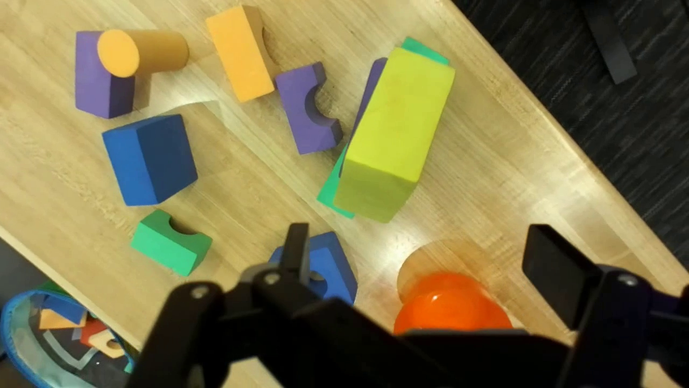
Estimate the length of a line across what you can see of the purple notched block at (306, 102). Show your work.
Actual span: about 7.5 cm
Endpoints: (297, 68), (321, 150)
Span in the image = sqrt((321 - 297)^2 + (150 - 68)^2) = 85 px
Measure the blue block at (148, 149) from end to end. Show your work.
Actual span: about 7.7 cm
Endpoints: (140, 120), (164, 200)
Span in the image = sqrt((164 - 140)^2 + (200 - 120)^2) = 84 px
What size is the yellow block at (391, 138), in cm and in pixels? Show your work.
Actual span: about 9.7 cm
Endpoints: (365, 216), (421, 55)
Span in the image = sqrt((421 - 365)^2 + (216 - 55)^2) = 170 px
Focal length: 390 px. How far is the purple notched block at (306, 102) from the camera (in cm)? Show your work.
Depth = focal length * actual span / span in the image = 390 * 7.5 / 85 = 34.4 cm
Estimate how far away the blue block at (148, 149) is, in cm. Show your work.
Depth = focal length * actual span / span in the image = 390 * 7.7 / 84 = 35.8 cm
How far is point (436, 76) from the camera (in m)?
0.210
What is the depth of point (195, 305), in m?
0.099
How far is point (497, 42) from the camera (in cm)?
124.4
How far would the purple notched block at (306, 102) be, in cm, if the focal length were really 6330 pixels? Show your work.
Depth = focal length * actual span / span in the image = 6330 * 7.5 / 85 = 558.5 cm
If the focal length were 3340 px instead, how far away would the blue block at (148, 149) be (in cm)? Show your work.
Depth = focal length * actual span / span in the image = 3340 * 7.7 / 84 = 306.2 cm
